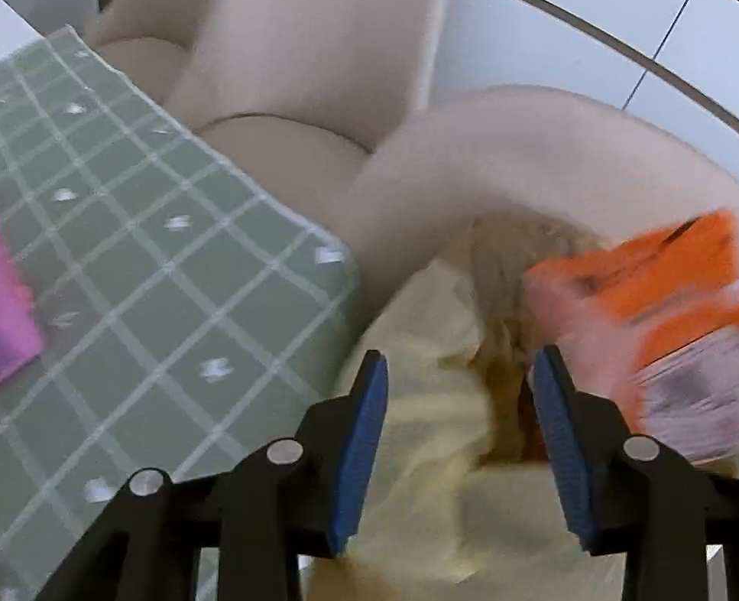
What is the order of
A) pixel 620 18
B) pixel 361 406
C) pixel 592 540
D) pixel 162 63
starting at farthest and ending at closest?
1. pixel 162 63
2. pixel 620 18
3. pixel 361 406
4. pixel 592 540

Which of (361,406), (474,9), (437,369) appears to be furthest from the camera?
(474,9)

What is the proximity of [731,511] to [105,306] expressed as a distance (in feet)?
0.981

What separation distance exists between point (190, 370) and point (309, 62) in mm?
675

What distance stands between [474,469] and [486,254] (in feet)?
0.395

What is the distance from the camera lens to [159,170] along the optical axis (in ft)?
1.029

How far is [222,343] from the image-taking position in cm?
25.6

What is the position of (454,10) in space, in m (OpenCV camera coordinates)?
(0.140, -0.540, 0.746)

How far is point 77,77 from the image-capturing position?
359 millimetres

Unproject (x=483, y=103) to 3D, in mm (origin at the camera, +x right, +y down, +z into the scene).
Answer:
(65, -117, 255)

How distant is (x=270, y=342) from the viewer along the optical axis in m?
0.261

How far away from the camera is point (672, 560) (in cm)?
4.6

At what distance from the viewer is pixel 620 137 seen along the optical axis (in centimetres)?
25.1

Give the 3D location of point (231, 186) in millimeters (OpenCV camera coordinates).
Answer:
(-99, -77, 314)

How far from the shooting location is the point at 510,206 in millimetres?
277

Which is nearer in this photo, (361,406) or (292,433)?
(361,406)

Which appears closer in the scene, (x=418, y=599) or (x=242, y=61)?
(x=418, y=599)

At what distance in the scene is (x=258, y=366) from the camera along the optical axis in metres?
0.252

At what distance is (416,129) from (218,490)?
240 mm

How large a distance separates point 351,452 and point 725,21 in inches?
31.04

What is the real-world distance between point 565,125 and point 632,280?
0.369 feet

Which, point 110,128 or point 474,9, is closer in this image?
point 110,128

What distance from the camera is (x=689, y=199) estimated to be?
0.835 ft
